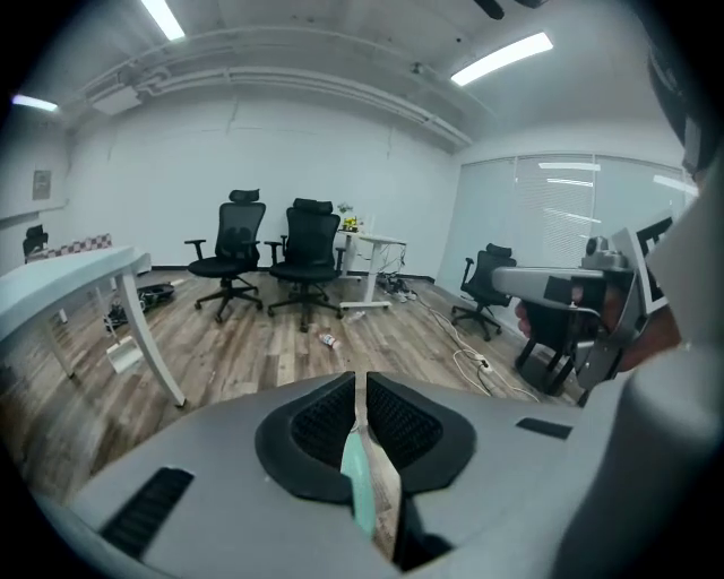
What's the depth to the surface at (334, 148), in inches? Around 82.1 inches.
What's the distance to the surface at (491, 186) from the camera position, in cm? Roughly 207.4 centimetres.
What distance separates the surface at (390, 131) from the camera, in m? That's 2.205 metres.
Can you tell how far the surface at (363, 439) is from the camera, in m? Close to 0.625 metres.
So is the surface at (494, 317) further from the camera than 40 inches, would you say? yes
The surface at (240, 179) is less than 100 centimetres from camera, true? no
